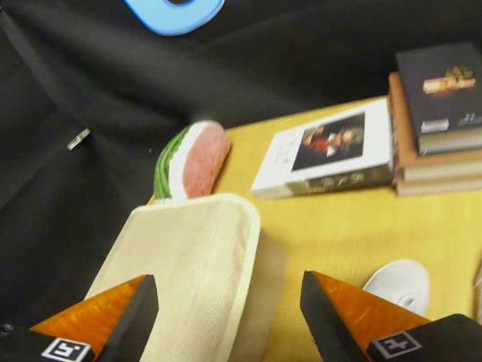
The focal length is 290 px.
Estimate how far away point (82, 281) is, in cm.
98.1
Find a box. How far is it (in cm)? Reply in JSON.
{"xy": [188, 287], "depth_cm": 27.9}
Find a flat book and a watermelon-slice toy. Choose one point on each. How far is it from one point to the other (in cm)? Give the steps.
Flat book: at (330, 151), depth ≈ 51.8 cm
Watermelon-slice toy: at (192, 160), depth ≈ 66.6 cm
Offset across the image ≈ 27.3 cm
Depth offset = 66.6 − 51.8 = 14.8 cm
Total distance = √(offset across the image² + depth offset²) = √(27.3² + 14.8²) = 31.1 cm
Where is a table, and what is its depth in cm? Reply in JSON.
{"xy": [436, 229], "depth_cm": 34.0}
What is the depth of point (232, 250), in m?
0.30
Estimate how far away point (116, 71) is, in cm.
94.0
